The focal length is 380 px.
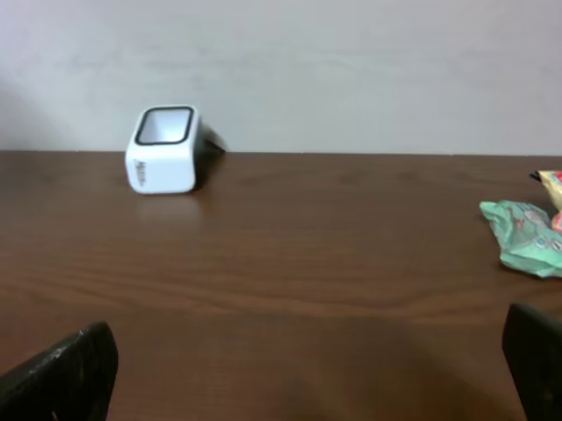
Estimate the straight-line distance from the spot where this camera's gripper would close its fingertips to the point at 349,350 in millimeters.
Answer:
216

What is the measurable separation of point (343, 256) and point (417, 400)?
0.162m

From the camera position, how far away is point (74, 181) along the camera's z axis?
0.571m

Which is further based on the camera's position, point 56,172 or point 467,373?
point 56,172

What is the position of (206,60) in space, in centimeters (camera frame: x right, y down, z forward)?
(-10.8, -22.0, 55.8)

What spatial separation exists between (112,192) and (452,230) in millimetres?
446

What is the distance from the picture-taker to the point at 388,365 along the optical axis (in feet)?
0.912

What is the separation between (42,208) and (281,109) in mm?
354

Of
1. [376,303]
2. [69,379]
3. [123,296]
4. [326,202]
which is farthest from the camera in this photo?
[326,202]

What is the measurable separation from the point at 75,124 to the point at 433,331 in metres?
0.632

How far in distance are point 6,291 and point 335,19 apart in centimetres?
49.2

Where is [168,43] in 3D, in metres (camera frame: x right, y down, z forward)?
(-0.162, -0.241, 0.553)

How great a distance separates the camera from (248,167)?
588 mm

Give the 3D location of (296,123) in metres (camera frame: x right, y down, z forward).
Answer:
(0.026, -0.136, 0.592)

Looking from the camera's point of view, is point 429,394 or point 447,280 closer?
point 429,394

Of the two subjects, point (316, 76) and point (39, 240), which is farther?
point (316, 76)

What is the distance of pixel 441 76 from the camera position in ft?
1.728

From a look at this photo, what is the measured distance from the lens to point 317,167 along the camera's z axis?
0.576m

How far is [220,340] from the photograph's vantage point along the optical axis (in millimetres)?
308

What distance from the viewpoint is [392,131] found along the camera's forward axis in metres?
0.579

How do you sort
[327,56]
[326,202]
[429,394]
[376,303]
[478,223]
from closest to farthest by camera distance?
[429,394], [376,303], [478,223], [326,202], [327,56]

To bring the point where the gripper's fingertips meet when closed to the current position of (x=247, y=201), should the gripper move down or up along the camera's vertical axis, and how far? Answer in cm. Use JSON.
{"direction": "up", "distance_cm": 4.6}

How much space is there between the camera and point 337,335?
30.4 cm

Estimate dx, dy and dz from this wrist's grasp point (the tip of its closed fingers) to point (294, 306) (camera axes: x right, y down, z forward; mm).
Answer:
(8, 50, 239)

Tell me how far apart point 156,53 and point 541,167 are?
0.593 meters

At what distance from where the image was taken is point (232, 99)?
585mm

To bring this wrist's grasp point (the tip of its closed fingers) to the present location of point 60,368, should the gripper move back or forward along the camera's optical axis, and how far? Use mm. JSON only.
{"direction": "back", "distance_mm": 20}
